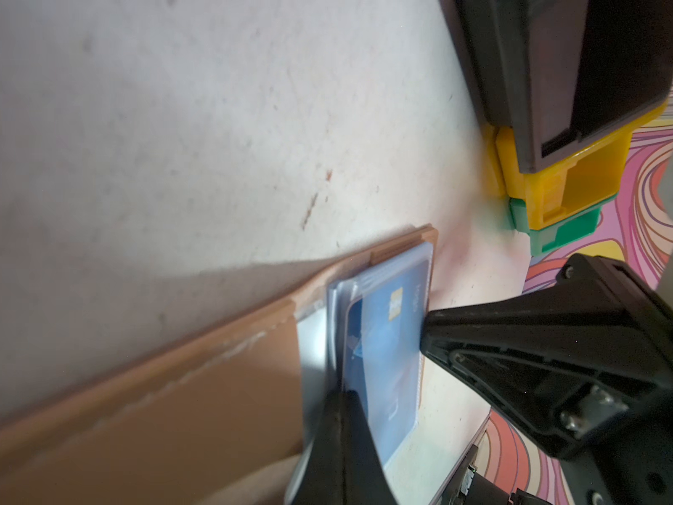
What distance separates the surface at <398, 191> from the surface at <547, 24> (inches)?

2.6 in

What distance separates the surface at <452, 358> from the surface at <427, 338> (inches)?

0.6 in

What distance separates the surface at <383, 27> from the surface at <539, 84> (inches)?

2.9 in

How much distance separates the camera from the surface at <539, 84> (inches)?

4.3 in

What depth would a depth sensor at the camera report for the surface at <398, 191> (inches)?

4.1 in

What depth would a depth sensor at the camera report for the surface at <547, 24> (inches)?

3.4 in

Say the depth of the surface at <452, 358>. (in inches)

5.1 in

